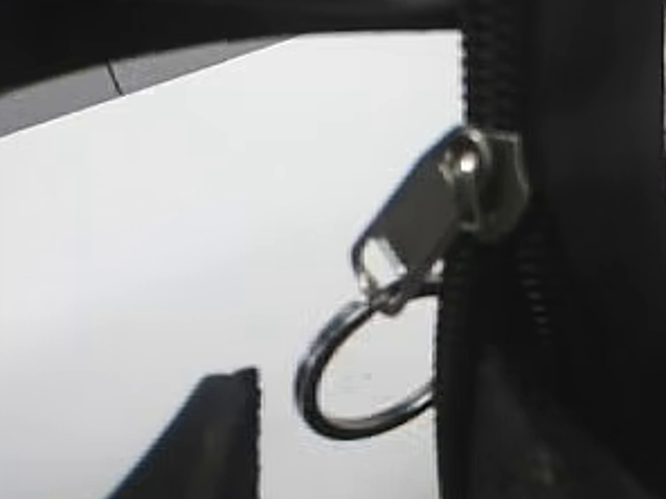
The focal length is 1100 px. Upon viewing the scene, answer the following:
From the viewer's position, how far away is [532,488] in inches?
3.61

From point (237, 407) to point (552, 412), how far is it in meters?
0.030

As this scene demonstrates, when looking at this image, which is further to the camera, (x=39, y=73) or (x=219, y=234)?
(x=219, y=234)

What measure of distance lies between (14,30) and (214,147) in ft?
1.499

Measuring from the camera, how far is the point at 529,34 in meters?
0.103

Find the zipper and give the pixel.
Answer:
(439, 216)

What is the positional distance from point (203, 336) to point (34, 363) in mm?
76

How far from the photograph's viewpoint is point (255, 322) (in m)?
0.459

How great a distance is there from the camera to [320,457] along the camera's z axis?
39.6 cm

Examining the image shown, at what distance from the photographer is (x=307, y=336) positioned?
443mm

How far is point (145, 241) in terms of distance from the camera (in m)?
0.521

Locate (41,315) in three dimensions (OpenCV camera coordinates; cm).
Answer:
(-13.0, 3.0, 50.2)

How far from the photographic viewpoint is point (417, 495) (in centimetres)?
37.3

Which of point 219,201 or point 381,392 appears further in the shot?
point 219,201

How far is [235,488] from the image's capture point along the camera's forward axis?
0.099 m

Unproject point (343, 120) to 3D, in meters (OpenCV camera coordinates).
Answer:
(0.005, -0.065, 0.552)

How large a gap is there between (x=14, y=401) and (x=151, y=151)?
168 millimetres

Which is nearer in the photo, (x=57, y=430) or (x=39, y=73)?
(x=39, y=73)
